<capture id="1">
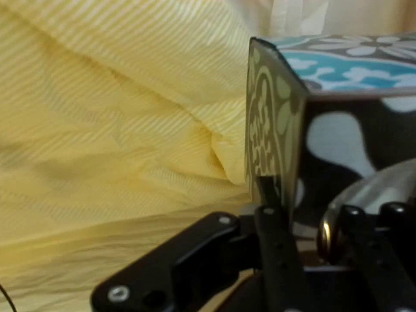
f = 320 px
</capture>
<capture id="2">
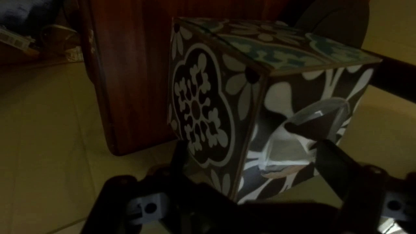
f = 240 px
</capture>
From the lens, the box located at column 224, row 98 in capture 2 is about 15.5 cm away.
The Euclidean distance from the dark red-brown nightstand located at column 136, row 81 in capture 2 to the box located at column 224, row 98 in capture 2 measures 10.5 cm.
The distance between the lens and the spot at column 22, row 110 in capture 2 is 43.2 cm.
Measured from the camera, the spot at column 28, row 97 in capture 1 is 35.6 cm away.
